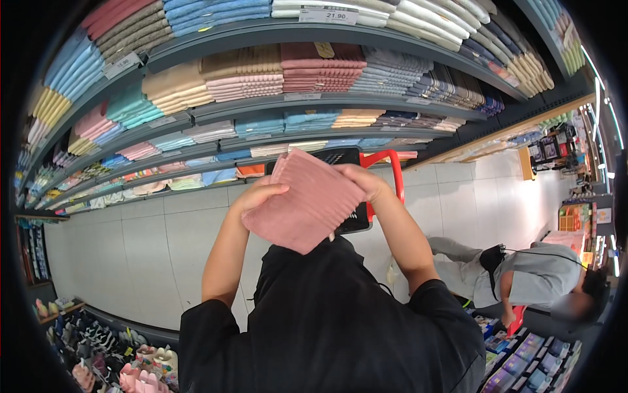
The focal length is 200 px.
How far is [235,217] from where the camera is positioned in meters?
0.38

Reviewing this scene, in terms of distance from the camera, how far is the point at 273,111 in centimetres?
68.6

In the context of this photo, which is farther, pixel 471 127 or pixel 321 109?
pixel 471 127

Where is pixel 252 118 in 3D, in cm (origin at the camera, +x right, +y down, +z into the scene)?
(-25.9, -30.8, 67.5)

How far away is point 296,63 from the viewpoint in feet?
1.19

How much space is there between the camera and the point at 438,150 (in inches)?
46.91

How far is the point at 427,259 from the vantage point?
39.4cm

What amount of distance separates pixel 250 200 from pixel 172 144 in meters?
0.61

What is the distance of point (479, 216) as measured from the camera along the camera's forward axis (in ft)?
6.68

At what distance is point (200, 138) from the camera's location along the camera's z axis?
67.4 centimetres

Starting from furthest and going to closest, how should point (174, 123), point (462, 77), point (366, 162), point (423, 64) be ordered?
point (366, 162), point (462, 77), point (174, 123), point (423, 64)

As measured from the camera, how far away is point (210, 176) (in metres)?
1.18

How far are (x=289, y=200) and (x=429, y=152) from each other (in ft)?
4.26

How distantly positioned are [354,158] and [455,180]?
170.8 cm

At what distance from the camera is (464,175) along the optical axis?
2.06 meters

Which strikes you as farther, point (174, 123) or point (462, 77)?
point (462, 77)

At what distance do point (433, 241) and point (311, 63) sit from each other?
62.17 inches

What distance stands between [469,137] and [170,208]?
2.28 m

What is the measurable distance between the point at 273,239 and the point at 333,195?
0.15 meters

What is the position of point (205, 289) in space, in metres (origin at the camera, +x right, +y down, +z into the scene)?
(-0.243, 0.184, 0.340)

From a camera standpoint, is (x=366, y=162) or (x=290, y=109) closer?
(x=290, y=109)

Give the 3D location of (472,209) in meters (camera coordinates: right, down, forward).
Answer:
(1.916, 0.102, 2.034)

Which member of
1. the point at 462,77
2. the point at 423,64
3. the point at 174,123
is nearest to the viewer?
the point at 423,64
